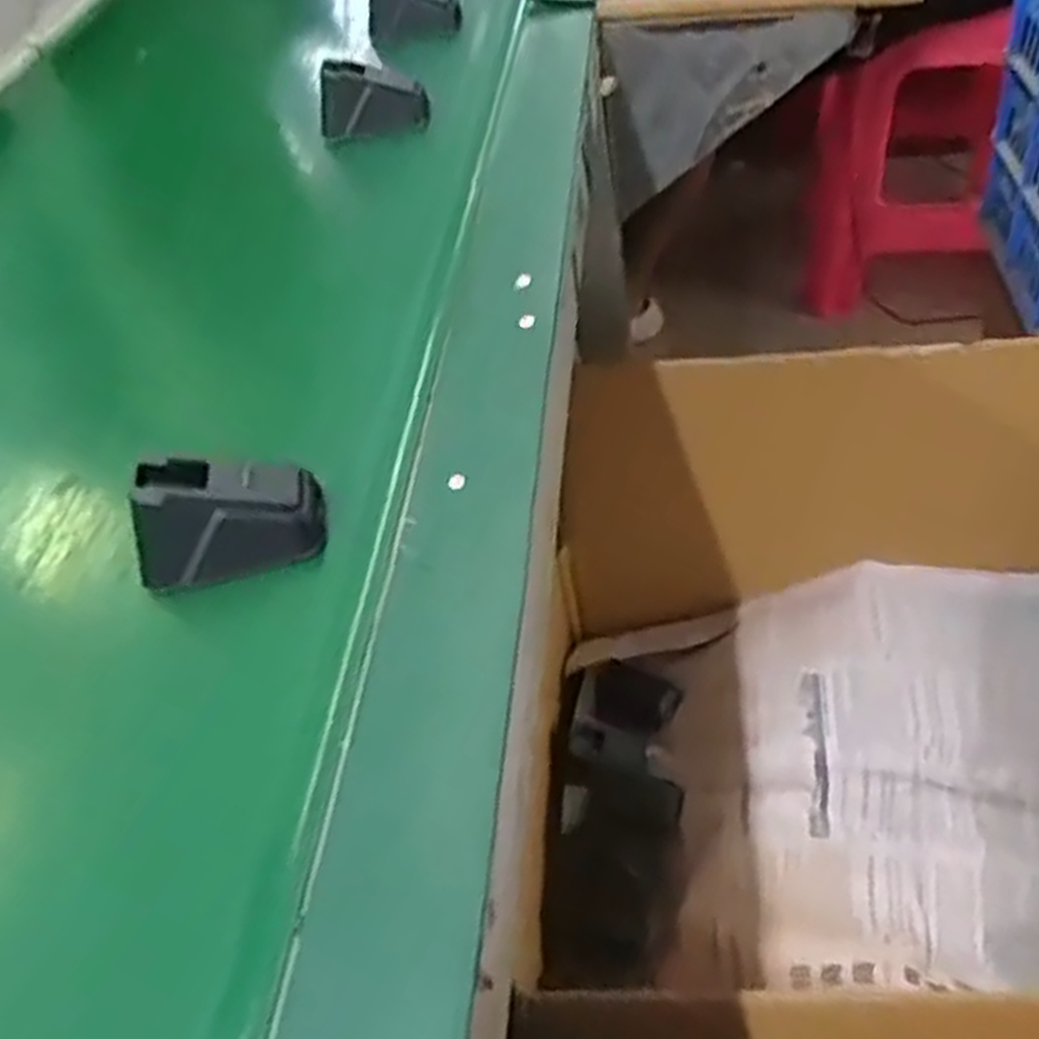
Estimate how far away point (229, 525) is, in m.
0.375
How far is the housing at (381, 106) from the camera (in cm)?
67.3
